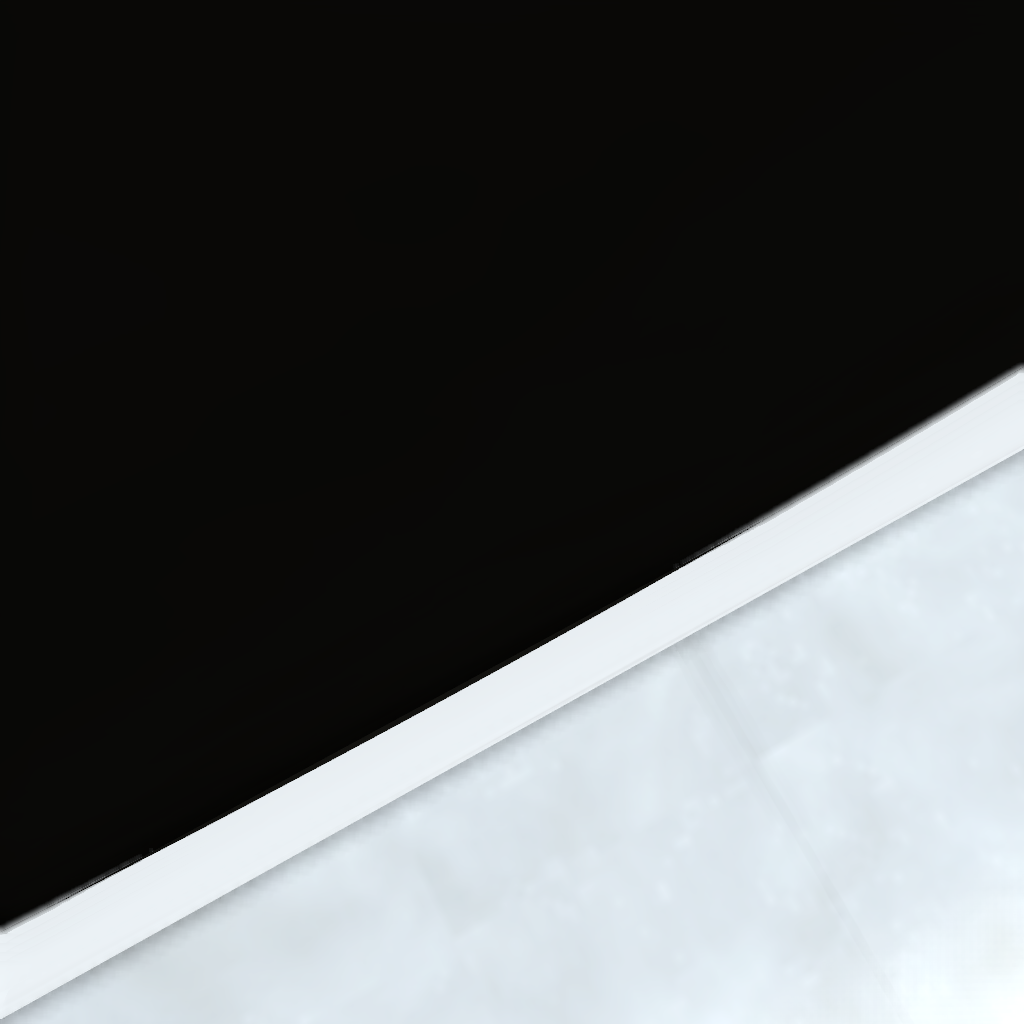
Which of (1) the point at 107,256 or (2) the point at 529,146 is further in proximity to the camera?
(2) the point at 529,146

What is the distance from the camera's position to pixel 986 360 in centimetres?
121.2

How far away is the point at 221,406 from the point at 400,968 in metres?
1.51

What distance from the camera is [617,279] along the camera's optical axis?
336 mm

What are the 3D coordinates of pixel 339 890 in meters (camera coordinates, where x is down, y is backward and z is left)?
(0.638, -1.585, 0.291)

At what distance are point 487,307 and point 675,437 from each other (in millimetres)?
364

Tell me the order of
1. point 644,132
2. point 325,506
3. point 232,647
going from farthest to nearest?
point 232,647 > point 325,506 > point 644,132

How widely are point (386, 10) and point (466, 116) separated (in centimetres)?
4.1

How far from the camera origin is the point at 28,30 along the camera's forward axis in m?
0.14

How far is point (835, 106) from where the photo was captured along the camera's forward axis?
0.30 metres

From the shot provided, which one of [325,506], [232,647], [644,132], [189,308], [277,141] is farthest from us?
[232,647]

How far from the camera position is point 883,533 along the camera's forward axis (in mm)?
1796

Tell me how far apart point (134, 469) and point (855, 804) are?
1648 millimetres

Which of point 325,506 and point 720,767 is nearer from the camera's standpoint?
point 325,506

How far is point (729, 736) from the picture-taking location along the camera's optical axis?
168.4cm

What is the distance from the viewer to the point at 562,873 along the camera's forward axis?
161.0 centimetres

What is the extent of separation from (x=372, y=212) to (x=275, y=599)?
314 mm

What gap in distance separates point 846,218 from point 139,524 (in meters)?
0.31

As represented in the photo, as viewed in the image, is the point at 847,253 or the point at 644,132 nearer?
the point at 644,132

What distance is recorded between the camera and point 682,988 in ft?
5.16

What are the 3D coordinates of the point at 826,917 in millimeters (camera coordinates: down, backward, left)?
(695, -1613, -539)

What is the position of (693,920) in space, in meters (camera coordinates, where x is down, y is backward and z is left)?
(0.695, -1.601, -0.309)

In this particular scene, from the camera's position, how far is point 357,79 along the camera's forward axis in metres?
0.18
